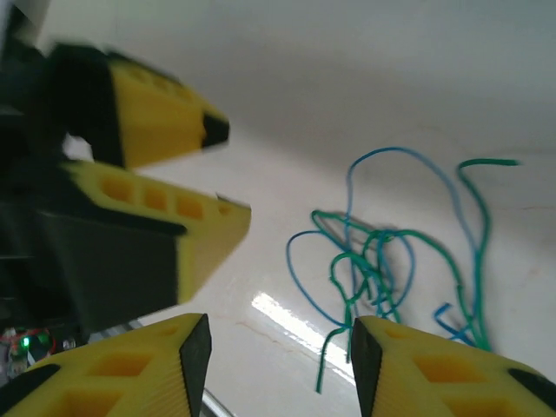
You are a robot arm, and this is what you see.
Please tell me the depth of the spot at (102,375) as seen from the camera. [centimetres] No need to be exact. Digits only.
6
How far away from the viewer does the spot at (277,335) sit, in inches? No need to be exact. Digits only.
10
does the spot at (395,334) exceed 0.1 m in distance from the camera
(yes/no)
no
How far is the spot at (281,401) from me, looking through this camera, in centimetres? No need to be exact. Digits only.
24
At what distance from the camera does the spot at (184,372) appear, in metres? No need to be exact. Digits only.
0.07
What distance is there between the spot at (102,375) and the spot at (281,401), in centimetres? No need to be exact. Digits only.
21
